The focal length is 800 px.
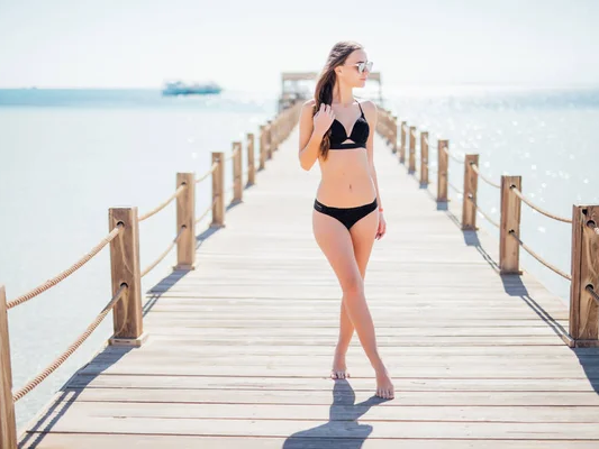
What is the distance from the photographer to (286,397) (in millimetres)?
4562

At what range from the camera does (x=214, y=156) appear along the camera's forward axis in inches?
421

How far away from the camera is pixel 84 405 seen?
442 centimetres

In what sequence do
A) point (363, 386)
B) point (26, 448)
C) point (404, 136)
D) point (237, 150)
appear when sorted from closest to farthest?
1. point (26, 448)
2. point (363, 386)
3. point (237, 150)
4. point (404, 136)

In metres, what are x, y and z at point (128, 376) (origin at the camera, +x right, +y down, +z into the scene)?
(-1.05, 0.93, 4.89)

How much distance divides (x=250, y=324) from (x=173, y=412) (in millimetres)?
1825

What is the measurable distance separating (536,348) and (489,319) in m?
0.78

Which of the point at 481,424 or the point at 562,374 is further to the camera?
the point at 562,374

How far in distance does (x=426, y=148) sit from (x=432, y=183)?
804mm

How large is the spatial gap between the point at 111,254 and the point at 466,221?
628cm

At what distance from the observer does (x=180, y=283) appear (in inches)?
295

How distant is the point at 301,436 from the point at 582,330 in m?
2.45

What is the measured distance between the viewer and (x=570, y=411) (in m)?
4.36

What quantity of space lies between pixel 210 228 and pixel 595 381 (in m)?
6.71

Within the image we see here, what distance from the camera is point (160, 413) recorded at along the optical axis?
170 inches

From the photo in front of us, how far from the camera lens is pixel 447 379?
4.87 m

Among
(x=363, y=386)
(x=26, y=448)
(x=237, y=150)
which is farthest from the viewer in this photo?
(x=237, y=150)

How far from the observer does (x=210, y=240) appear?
32.3 feet

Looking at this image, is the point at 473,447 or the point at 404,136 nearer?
the point at 473,447

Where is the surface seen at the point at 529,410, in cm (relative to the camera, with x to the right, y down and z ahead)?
(126, 102, 438)

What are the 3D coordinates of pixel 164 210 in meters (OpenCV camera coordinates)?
(-5.39, -0.56, 31.85)

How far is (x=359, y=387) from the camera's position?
15.4ft
